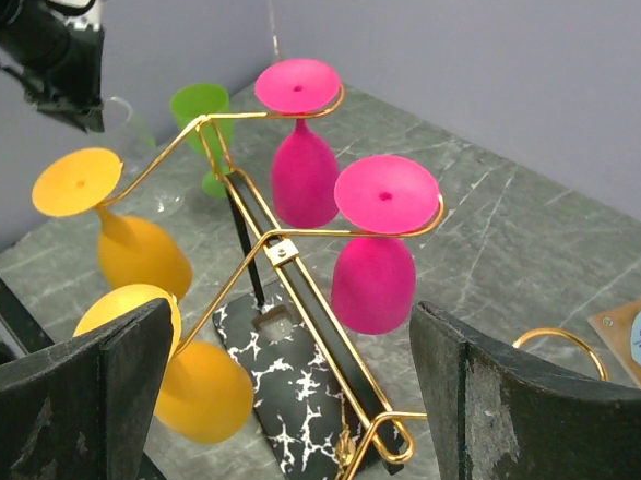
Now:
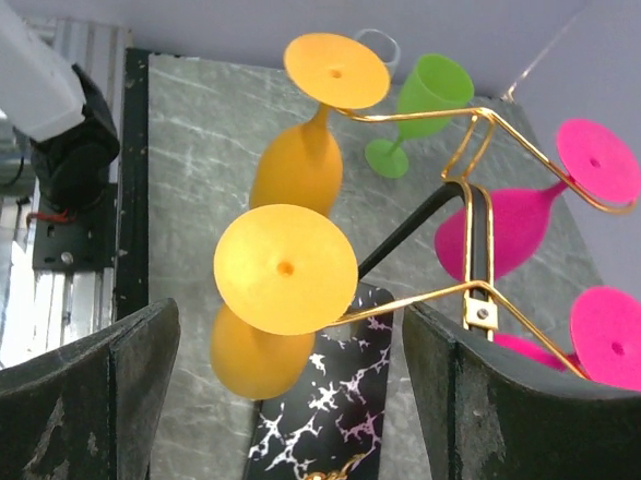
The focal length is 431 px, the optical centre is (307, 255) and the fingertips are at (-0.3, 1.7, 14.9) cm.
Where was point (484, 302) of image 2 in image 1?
[279, 244]
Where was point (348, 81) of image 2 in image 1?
[90, 181]
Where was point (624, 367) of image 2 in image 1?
[396, 204]
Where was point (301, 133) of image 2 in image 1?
[106, 236]
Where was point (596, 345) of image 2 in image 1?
[367, 205]
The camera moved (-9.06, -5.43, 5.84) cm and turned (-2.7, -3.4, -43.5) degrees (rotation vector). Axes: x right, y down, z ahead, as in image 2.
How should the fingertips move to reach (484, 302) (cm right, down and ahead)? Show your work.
In image 1: (279, 244)
Lens distortion: small
With the camera's turn undone = (279, 244) rotated by (2.7, 3.4, 43.5) degrees = (325, 219)
Disparity in x = 325 - 484 = -159 px
Pixels from centre = 325 - 307 = 18 px
Depth = (focal length * move right - pixels from centre * move ahead) / disparity = (431 * (-9.06) - 18 * 5.84) / (-159) = (-3904.86 - 105.12) / (-159) = -4009.98 / (-159) = 25.2 cm
Right of the camera = (x - centre x) * depth / focal length = (484 - 307) * 25.2 / 431 = 10.3 cm
Down from the camera = (y - centre y) * depth / focal length = (302 - 255) * 25.2 / 431 = 2.7 cm
Offset = (right, down, depth) - fingertips = (10.3, 2.7, 25.2) - (-0.3, 1.7, 14.9) = (10.6, 1.0, 10.3) cm
Between the fingers? no
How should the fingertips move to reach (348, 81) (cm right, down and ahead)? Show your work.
In image 1: (90, 181)
Lens distortion: small
With the camera's turn undone = (90, 181) rotated by (2.7, 3.4, 43.5) degrees = (232, 44)
Disparity in x = 232 - 348 = -116 px
Pixels from centre = 232 - 307 = -75 px
Depth = (focal length * move right - pixels from centre * move ahead) / disparity = (431 * (-9.06) - (-75) * 5.84) / (-116) = (-3904.86 - (-438)) / (-116) = -3466.86 / (-116) = 29.9 cm
Right of the camera = (x - centre x) * depth / focal length = (348 - 307) * 29.9 / 431 = 2.8 cm
Down from the camera = (y - centre y) * depth / focal length = (81 - 255) * 29.9 / 431 = -12.1 cm
Offset = (right, down, depth) - fingertips = (2.8, -12.1, 29.9) - (-0.3, 1.7, 14.9) = (3.1, -13.8, 15.0) cm
Between the fingers? no
